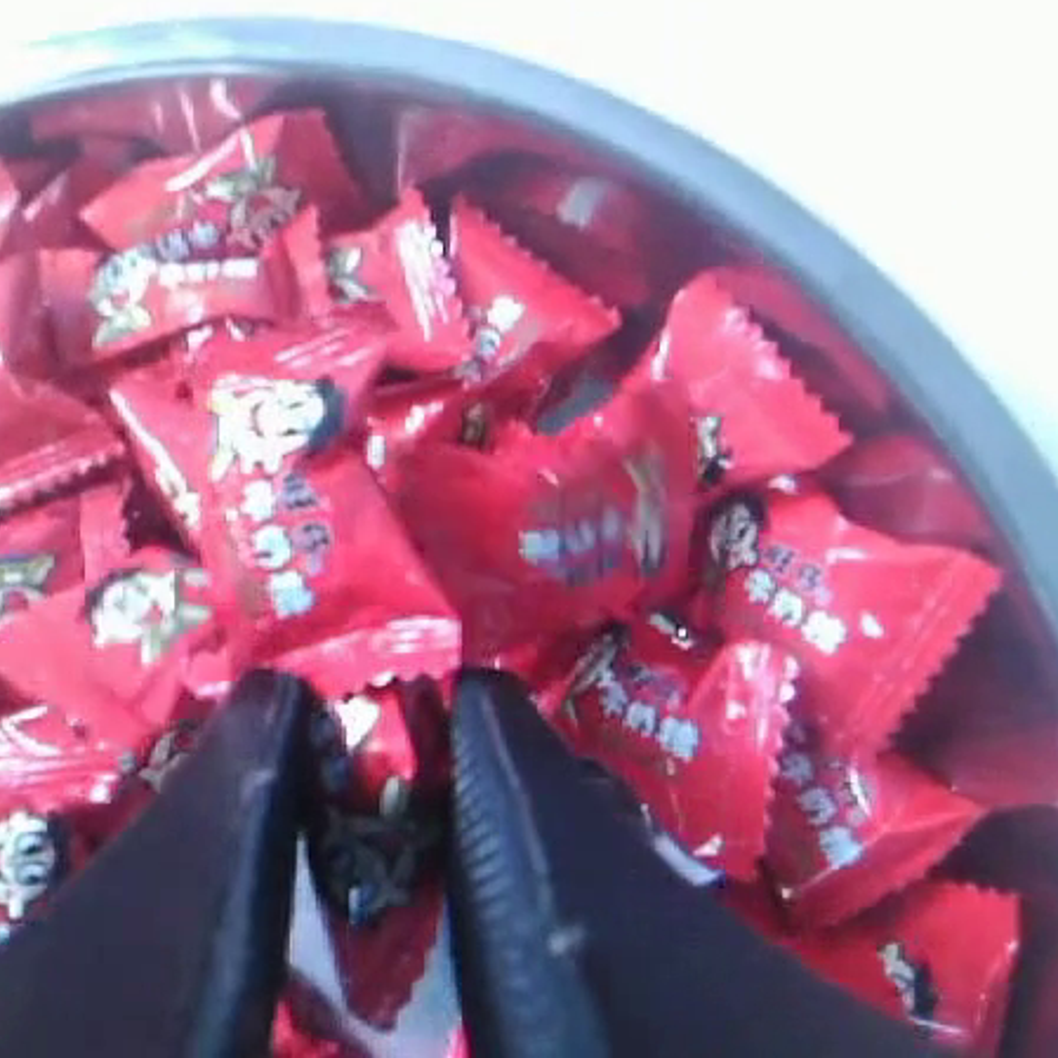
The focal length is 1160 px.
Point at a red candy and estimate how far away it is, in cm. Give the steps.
Position in the image: (870, 611)
Endpoints: (714, 513), (932, 673)
Apparent size = sqrt((932 - 714)^2 + (673 - 513)^2) = 270 px
Real size ≈ 3.3 cm
Distance = focal length * real size / apparent size = 1160 * 3.3 / 270 = 14.2 cm
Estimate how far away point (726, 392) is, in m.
0.152
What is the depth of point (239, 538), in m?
0.111
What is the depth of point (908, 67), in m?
0.188
